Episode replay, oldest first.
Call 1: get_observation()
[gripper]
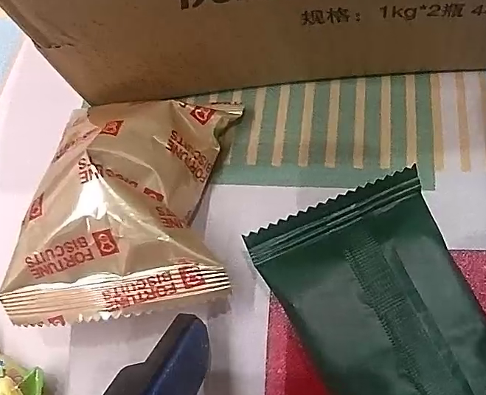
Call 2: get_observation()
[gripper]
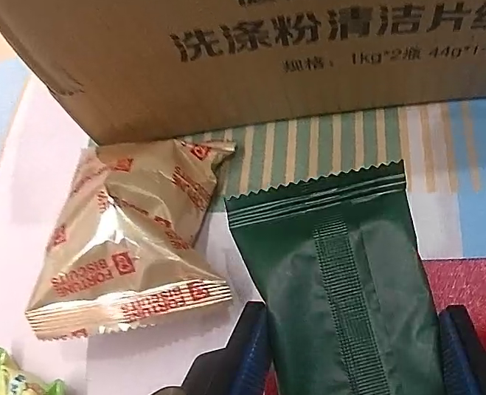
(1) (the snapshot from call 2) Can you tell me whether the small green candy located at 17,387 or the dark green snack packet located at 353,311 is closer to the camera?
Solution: dark green snack packet
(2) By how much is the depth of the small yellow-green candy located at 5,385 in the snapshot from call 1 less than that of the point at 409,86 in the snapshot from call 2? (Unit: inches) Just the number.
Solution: 0.9
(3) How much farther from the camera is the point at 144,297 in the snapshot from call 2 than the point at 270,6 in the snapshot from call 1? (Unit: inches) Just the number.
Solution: 0.9
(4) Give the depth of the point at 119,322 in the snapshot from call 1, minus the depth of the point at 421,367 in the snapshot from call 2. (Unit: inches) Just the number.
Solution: 1.5
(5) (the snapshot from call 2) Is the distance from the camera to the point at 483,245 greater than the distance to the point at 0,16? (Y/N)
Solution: Y
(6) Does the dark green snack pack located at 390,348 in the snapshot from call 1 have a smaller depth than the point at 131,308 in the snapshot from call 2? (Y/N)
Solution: Y
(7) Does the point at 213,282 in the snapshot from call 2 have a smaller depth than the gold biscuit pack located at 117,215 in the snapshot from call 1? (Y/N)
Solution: N
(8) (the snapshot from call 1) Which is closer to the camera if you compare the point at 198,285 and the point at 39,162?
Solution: point at 198,285
